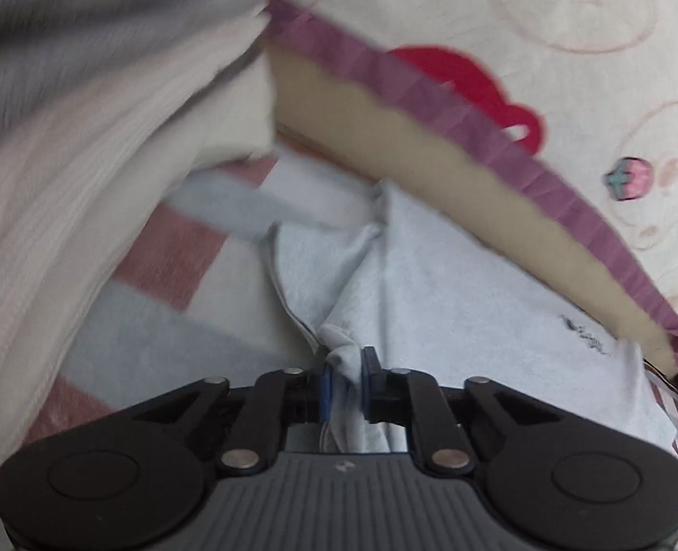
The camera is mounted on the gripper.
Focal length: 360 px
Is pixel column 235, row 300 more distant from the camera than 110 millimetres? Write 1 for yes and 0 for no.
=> 1
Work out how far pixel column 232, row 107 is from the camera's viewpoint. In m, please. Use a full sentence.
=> Pixel column 232, row 107 has a depth from the camera of 0.245 metres.
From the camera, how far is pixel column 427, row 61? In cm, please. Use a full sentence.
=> In camera coordinates, pixel column 427, row 61 has a depth of 30.0 centimetres.
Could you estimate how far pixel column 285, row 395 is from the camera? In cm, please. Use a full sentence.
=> Measured from the camera, pixel column 285, row 395 is 9.1 centimetres away.
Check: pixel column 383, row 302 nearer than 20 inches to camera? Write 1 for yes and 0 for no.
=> 1
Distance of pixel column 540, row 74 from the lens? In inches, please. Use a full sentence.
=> Pixel column 540, row 74 has a depth from the camera of 11.2 inches.
